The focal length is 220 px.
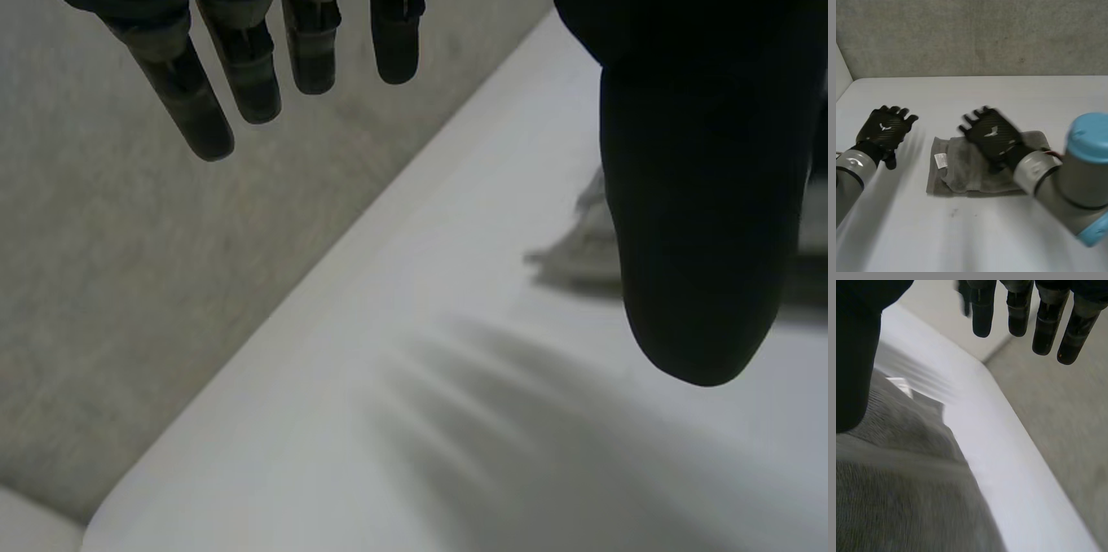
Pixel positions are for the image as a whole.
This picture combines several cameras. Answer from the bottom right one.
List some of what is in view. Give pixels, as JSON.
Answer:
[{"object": "towel", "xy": [880, 478]}]

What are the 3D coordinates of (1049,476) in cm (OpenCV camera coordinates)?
(21.2, 16.4, 61.0)

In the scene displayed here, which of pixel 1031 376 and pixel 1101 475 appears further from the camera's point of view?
pixel 1031 376

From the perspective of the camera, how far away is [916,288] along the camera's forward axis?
63.3 cm

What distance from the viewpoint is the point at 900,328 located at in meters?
0.511

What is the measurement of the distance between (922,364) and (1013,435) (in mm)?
302

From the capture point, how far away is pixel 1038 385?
75.6cm

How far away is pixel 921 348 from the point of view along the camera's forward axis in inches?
20.52

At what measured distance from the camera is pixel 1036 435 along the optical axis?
0.712 metres

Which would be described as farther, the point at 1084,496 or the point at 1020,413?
the point at 1020,413

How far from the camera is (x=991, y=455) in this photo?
0.425 m

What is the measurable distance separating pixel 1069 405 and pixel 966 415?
37.3 centimetres

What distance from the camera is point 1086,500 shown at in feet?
1.885

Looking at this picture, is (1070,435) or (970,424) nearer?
(970,424)

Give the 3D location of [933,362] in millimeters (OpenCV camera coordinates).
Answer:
(-88, -123, 517)

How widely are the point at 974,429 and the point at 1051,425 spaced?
343 millimetres

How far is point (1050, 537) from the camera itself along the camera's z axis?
38.6 centimetres

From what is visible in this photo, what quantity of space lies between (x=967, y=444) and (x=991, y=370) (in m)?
0.586
